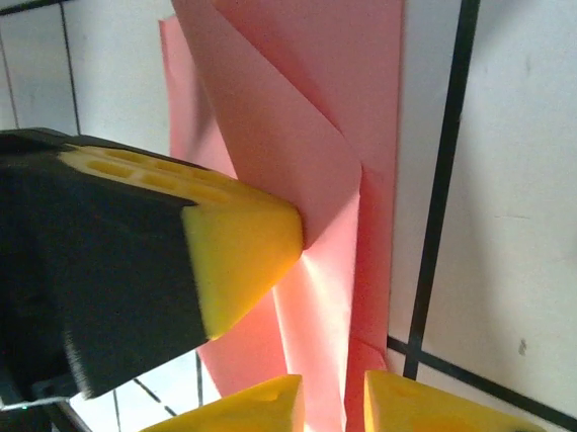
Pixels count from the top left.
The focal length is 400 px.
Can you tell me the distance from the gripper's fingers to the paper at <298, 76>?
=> 84 mm
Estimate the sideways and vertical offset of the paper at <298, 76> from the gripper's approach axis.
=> left 9 mm, then up 65 mm
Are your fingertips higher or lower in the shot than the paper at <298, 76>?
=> lower
